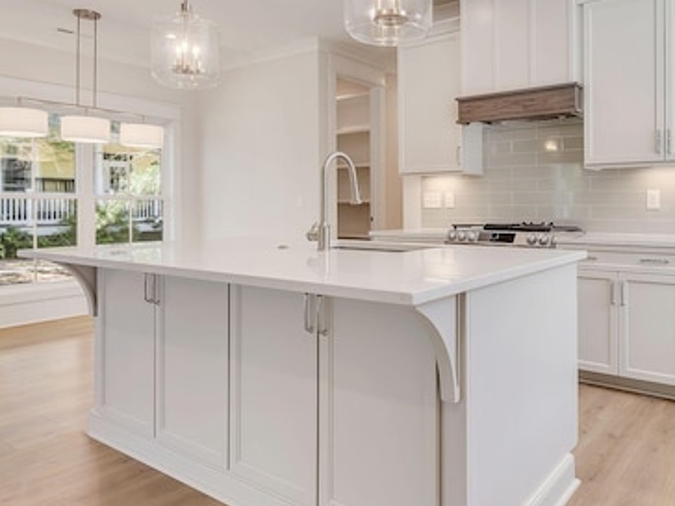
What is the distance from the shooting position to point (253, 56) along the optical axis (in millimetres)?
5568

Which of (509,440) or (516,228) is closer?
(509,440)

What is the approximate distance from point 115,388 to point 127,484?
1.58 feet

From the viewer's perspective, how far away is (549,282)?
6.23 feet

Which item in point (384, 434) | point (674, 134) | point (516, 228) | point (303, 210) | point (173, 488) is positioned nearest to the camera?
point (384, 434)

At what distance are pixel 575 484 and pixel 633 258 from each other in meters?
1.38

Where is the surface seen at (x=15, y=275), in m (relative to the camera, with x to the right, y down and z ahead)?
(-2.92, 0.17, 5.63)

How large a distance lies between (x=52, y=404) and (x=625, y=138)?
365 cm

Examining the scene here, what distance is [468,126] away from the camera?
12.5ft

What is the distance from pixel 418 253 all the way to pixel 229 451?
1.02 m

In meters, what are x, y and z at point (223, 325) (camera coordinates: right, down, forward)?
(-0.41, 0.26, 2.14)

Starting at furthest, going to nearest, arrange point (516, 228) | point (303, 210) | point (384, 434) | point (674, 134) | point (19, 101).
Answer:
1. point (303, 210)
2. point (19, 101)
3. point (516, 228)
4. point (674, 134)
5. point (384, 434)

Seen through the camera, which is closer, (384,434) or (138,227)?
(384,434)

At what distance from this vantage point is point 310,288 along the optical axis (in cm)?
141

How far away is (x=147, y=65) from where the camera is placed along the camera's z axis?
606cm

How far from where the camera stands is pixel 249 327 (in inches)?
80.3

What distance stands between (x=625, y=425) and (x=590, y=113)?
184 cm

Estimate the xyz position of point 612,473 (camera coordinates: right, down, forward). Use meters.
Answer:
(1.15, 0.92, 2.15)

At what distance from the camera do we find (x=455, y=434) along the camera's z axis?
4.95 feet

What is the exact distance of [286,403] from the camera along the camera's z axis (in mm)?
1939

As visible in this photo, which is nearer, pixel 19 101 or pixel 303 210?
pixel 19 101

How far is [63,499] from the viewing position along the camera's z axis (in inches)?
92.3

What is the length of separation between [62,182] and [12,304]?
1.21 metres
